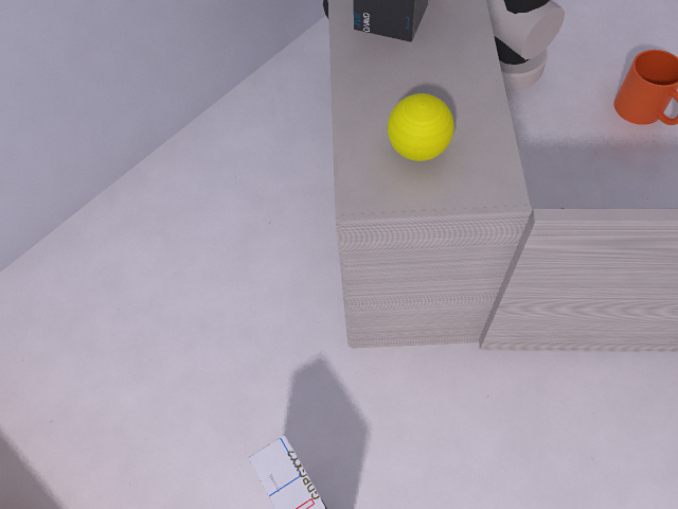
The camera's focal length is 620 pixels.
Question: Report the depth value at the surface at column 642, row 339. Measure in cm. Format: JSON
Answer: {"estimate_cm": 74.9}

Question: closer one? the ball at column 421, row 127 / the surface at column 449, row 343
Format: JSON
Answer: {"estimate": "ball at column 421, row 127"}

Question: Straight-line distance, the ball at column 421, row 127 to the surface at column 370, row 327? Measure in cm. Format: JSON
Answer: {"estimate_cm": 30.3}

Question: Please compare the surface at column 121, row 262 and the surface at column 652, row 321 and say which is nearer to the camera. Format: JSON
Answer: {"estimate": "surface at column 652, row 321"}

Question: The surface at column 370, row 327 is how far from the camera? Measure in cm. Format: JSON
Answer: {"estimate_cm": 74.6}

Question: How distant is the surface at column 405, row 312 from the surface at column 449, row 343? Measure in cm. Format: JSON
Answer: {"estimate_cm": 12.3}

Question: What's the camera's distance to the surface at column 405, row 312? Measure in cm. Format: JSON
Answer: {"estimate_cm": 71.1}

